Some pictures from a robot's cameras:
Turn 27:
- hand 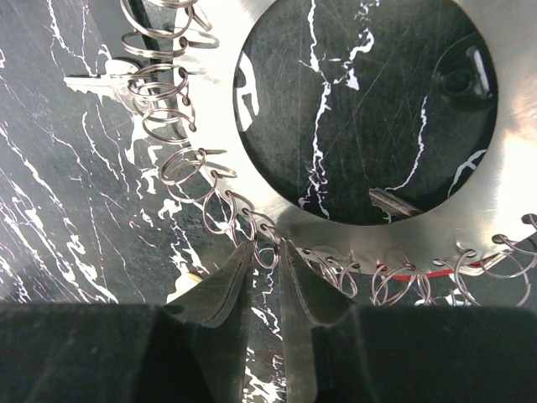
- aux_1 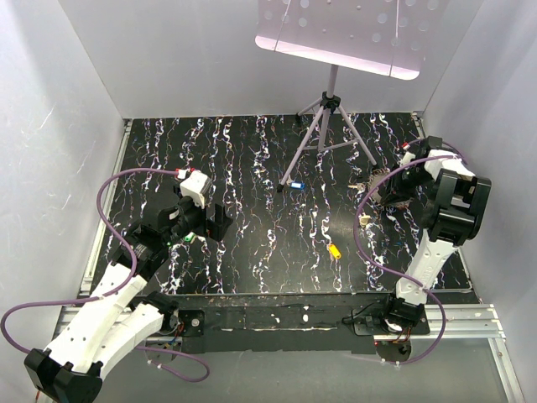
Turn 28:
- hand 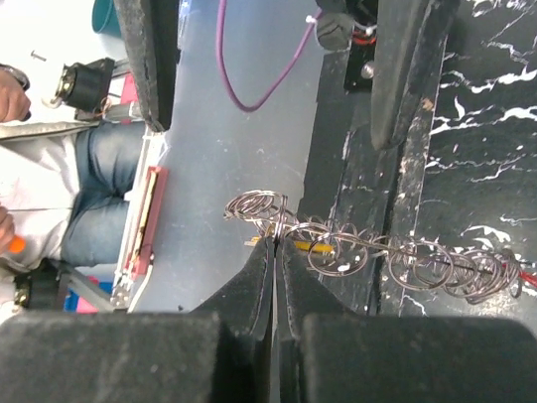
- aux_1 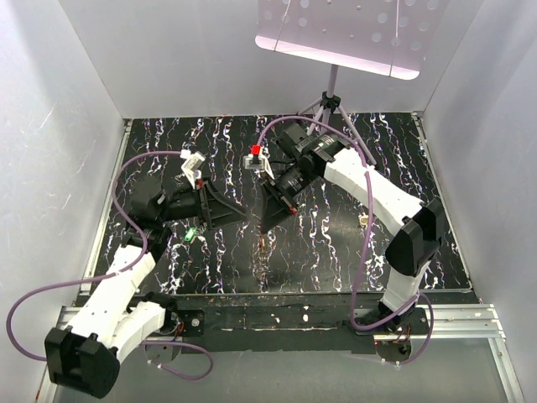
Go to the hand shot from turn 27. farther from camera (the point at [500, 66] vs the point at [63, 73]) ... the point at [63, 73]
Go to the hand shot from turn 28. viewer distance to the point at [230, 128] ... 62.0cm
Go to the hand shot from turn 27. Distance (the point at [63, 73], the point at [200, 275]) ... 13.5cm
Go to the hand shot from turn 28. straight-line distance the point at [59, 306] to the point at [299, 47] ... 83.8cm
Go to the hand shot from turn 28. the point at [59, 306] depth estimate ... 95.7cm
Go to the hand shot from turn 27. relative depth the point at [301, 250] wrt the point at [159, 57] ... 2.6cm
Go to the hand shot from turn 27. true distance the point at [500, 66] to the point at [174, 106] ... 11.6cm
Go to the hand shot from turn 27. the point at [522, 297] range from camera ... 12.9cm
